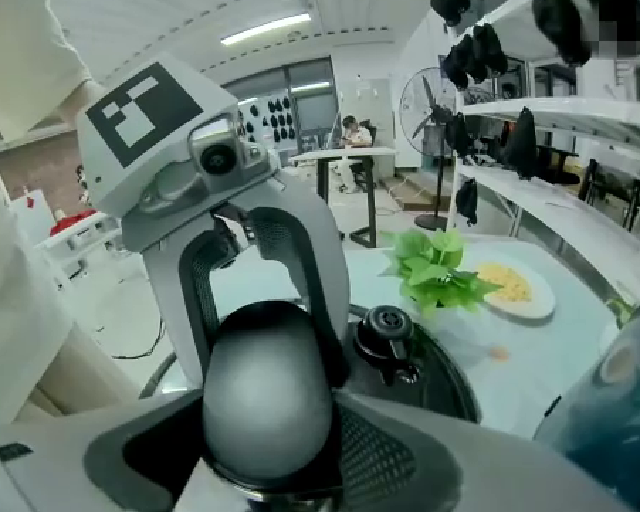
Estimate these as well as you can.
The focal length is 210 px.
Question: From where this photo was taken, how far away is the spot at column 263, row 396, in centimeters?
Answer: Maybe 7.0 centimeters.

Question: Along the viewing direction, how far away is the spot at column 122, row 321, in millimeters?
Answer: Its depth is about 1180 millimeters.

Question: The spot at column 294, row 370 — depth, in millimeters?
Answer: Approximately 89 millimeters.

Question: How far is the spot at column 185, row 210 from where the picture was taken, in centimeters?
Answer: Around 11.8 centimeters.

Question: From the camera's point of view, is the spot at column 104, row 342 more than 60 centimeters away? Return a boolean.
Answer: true

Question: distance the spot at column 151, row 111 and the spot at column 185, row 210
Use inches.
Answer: About 2.8 inches.

